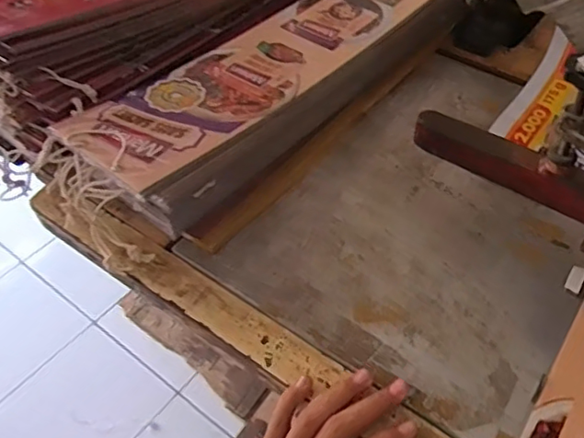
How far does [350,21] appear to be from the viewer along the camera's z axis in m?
0.629

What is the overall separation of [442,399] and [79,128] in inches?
14.72

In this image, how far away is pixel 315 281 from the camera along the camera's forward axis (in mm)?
492

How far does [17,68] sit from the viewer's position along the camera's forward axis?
1.787 feet

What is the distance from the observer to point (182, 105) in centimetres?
54.8

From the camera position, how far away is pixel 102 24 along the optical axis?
23.06 inches

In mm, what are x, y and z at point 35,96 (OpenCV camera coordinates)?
(-227, -114, 553)

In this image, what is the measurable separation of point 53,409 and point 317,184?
1.187 m

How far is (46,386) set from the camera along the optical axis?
60.16 inches

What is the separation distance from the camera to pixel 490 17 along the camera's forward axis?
648mm

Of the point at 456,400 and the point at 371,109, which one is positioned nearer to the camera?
the point at 456,400

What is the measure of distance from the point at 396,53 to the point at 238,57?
0.186 m

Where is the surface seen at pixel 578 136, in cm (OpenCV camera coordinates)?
(20.9, -5.9, 38.6)

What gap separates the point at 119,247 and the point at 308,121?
0.685ft

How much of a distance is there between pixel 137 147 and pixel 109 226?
0.084 meters

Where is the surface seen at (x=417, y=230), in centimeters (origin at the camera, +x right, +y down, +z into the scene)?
(11.6, 1.0, 51.7)

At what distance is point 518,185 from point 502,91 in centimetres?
23.1

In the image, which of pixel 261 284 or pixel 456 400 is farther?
pixel 261 284

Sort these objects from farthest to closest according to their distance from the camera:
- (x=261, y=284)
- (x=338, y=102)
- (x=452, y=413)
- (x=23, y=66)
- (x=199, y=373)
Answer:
(x=199, y=373) → (x=338, y=102) → (x=23, y=66) → (x=261, y=284) → (x=452, y=413)

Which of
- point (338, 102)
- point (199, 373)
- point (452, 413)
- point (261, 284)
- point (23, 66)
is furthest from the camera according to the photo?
point (199, 373)

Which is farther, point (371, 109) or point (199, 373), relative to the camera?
point (199, 373)

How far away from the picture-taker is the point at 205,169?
50.4 cm

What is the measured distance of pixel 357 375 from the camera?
42.4cm
